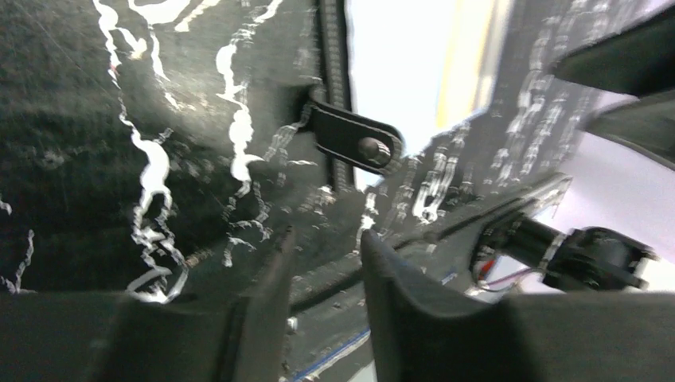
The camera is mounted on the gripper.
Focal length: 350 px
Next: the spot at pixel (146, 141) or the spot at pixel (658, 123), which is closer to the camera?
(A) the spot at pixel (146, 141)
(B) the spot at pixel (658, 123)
A
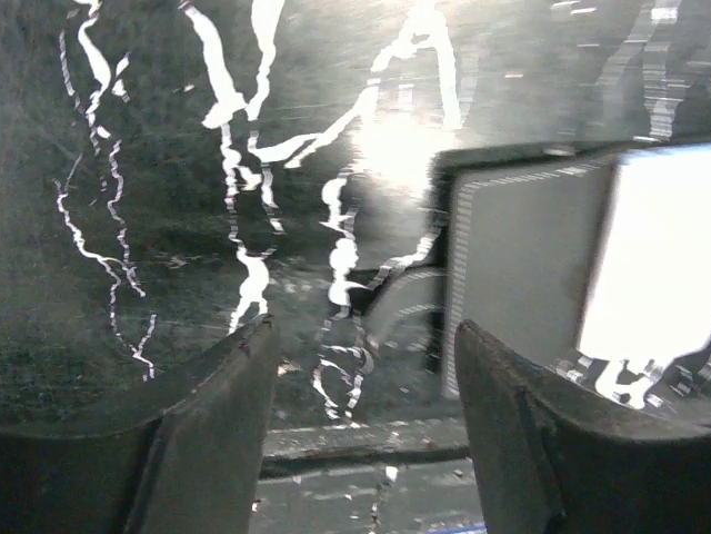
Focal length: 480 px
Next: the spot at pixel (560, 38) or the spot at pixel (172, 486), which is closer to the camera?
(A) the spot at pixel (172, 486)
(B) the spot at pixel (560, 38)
A
